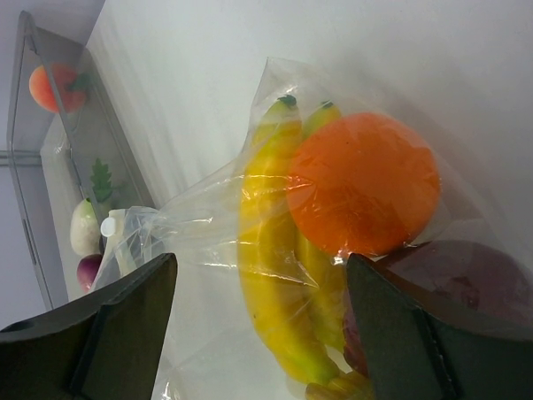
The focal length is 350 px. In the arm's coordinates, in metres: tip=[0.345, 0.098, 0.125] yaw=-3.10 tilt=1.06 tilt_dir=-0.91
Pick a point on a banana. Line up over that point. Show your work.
Banana: at (328, 274)
Where the gripper would land: (315, 250)
Offset right in the image ≈ 0.007 m
Offset up in the image ≈ -0.011 m
Image right, in the arm's axes = (cos(yaw), sin(yaw)) = (cos(-3.10), sin(-3.10)) = (-0.999, -0.042)
Image up, in the arm's axes = (-sin(yaw), cos(yaw)) = (0.042, -0.999)
Move = offset right × image right + offset up × image up = 0.007 × (-0.999, -0.042) + (-0.011) × (0.042, -0.999) = (-0.007, 0.011) m
New position = tip + move = (0.345, 0.098) + (-0.007, 0.011) = (0.338, 0.109) m
Distance to move = √((-0.007)² + 0.011²) = 0.013 m
Lined up before moving (within 0.02 m)? 0.013 < 0.02, so yes
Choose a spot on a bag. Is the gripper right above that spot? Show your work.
Bag: at (330, 179)
Where the gripper would land: (315, 250)
Offset right in the image ≈ 0.015 m
Offset up in the image ≈ 0.035 m
Image right, in the arm's axes = (cos(yaw), sin(yaw)) = (cos(-3.10), sin(-3.10)) = (-0.999, -0.042)
Image up, in the arm's axes = (-sin(yaw), cos(yaw)) = (0.042, -0.999)
Move = offset right × image right + offset up × image up = 0.015 × (-0.999, -0.042) + 0.035 × (0.042, -0.999) = (-0.014, -0.036) m
New position = tip + move = (0.345, 0.098) + (-0.014, -0.036) = (0.331, 0.062) m
Distance to move = √((-0.014)² + (-0.036)²) = 0.039 m
Lined up (within 0.02 m)? 0.039 ≥ 0.02, so no
